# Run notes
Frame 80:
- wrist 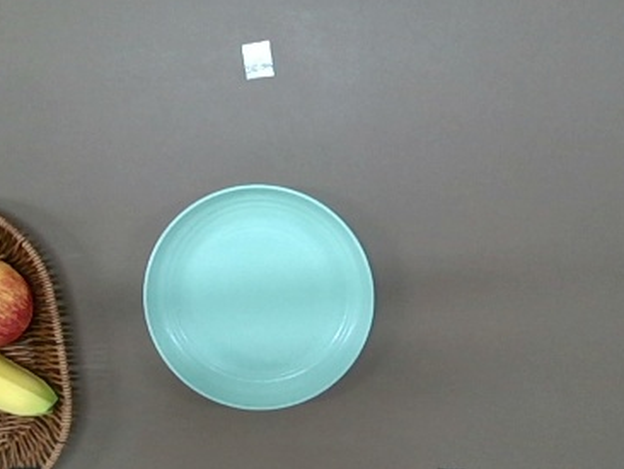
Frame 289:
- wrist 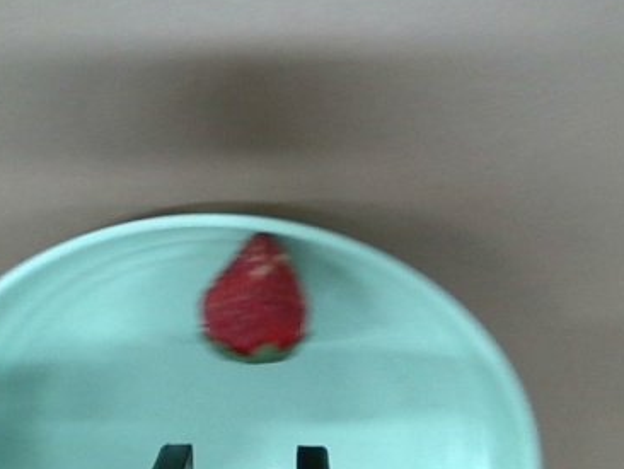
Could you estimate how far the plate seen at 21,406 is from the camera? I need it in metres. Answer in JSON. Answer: {"result_m": 0.213}
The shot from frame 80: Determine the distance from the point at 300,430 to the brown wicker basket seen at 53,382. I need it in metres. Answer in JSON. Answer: {"result_m": 0.227}
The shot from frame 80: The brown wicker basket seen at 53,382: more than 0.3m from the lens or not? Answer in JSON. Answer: {"result": true}
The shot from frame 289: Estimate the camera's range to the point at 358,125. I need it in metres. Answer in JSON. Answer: {"result_m": 0.192}
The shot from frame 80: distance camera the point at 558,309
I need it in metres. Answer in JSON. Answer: {"result_m": 0.599}
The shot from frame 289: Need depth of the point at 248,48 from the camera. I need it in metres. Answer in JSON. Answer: {"result_m": 0.183}
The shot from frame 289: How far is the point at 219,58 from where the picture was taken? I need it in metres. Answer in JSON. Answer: {"result_m": 0.184}
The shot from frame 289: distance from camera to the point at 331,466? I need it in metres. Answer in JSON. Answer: {"result_m": 0.228}
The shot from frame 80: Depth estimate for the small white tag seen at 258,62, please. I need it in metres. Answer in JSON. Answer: {"result_m": 0.563}
